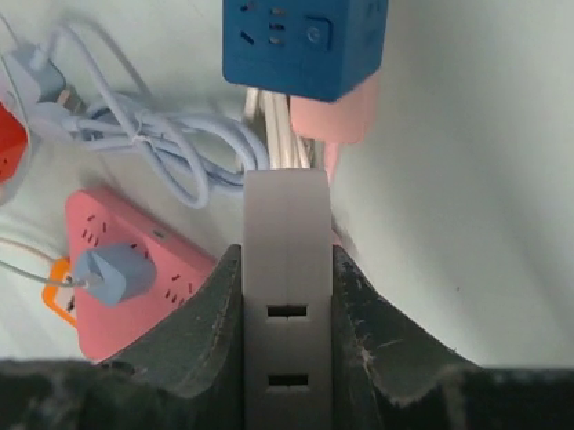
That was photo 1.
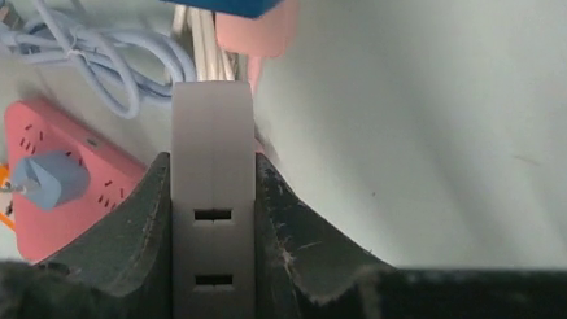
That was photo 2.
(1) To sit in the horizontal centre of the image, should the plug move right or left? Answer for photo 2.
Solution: Right.
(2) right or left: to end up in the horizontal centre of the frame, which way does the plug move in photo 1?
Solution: Right.
